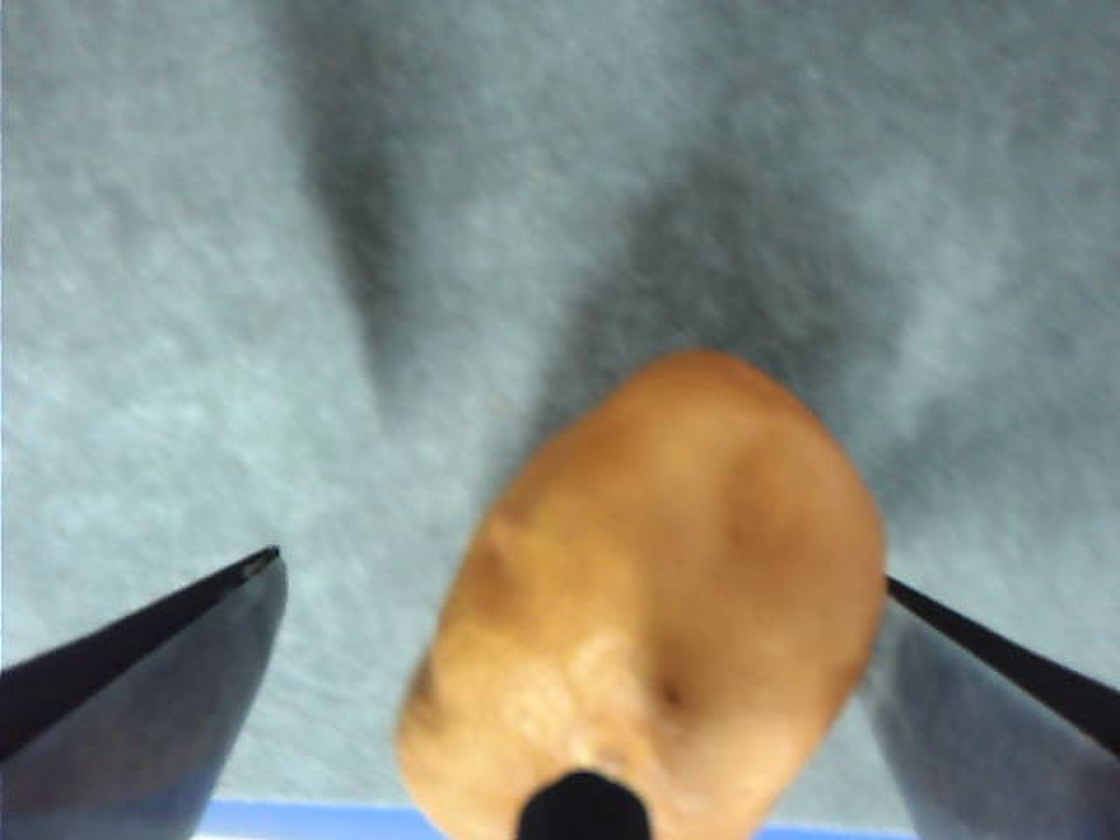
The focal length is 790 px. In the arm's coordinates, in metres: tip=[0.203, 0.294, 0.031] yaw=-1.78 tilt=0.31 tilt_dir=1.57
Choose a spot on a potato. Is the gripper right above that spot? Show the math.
Potato: at (657, 604)
Spot straight below the gripper: (573, 569)
Gap right in the picture: about 0.019 m
Gap up in the picture: about 0.020 m, ignoring height (the point only appears below the landing spot because of the viewpoint)
Picture right, in the arm's axes = (cos(yaw), sin(yaw)) = (cos(-1.78), sin(-1.78)) = (-0.208, -0.978)
Picture up, in the arm's axes = (-sin(yaw), cos(yaw)) = (0.978, -0.208)
Move = gap right * picture right + gap up * picture up = 0.019 * (-0.208, -0.978) + 0.020 * (0.978, -0.208) = (0.016, -0.023) m
New position = tip + move = (0.203, 0.294) + (0.016, -0.023) = (0.219, 0.271) m
Distance to move = sqrt(0.016^2 + (-0.023)^2) = 0.028 m
Lined up (within 0.02 m)? 0.028 >= 0.02, so no
